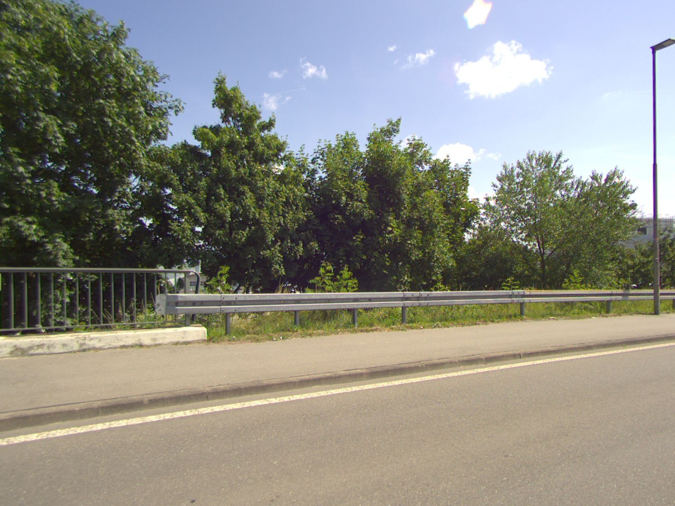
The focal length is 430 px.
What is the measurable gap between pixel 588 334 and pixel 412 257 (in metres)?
4.86

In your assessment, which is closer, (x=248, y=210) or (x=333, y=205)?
(x=248, y=210)

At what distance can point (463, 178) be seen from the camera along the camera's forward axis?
18.0 m

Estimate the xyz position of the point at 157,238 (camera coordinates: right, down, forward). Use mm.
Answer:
(-4201, -324, 9862)

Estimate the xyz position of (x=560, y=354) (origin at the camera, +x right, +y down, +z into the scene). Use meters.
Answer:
(3.64, 1.59, 7.13)

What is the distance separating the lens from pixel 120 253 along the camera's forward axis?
926cm

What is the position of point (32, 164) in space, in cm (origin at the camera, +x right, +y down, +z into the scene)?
(-571, -159, 786)

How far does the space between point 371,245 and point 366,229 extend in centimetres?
63

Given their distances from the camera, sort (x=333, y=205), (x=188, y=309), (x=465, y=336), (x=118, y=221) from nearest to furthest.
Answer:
(x=188, y=309) < (x=465, y=336) < (x=118, y=221) < (x=333, y=205)

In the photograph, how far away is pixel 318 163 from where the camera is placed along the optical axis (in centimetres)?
1240

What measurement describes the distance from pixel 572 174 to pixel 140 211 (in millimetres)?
15930

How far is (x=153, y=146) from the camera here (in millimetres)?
9754

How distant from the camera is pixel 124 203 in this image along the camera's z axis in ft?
37.8

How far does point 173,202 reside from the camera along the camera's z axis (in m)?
8.72

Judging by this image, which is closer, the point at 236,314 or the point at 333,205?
the point at 236,314

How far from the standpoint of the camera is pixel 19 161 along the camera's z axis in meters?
7.70

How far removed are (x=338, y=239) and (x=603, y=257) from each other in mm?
12405

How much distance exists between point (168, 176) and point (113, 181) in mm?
1509

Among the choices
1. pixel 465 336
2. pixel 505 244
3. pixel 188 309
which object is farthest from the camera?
pixel 505 244

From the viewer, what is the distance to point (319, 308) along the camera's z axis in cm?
919

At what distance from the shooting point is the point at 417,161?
12.5 metres

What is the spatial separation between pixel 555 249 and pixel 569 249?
0.47m

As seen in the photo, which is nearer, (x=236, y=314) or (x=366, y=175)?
(x=236, y=314)
